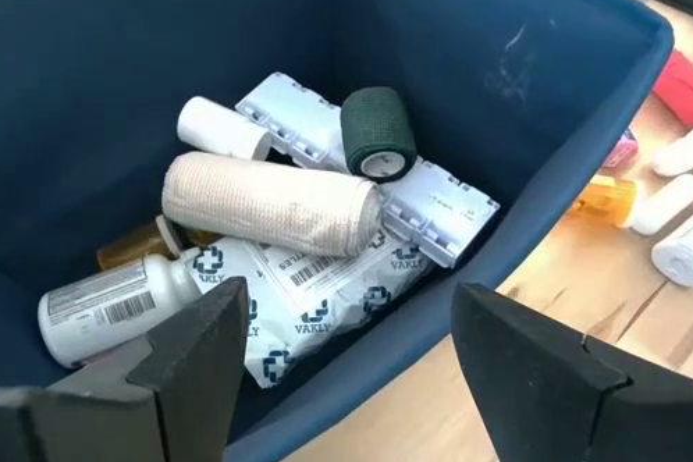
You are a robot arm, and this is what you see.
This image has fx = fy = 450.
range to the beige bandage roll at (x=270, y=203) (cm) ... 31.1
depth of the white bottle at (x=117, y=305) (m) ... 0.355
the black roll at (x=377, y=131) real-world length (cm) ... 6.9
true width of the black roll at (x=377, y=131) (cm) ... 4.9
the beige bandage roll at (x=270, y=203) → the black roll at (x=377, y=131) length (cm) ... 8.8
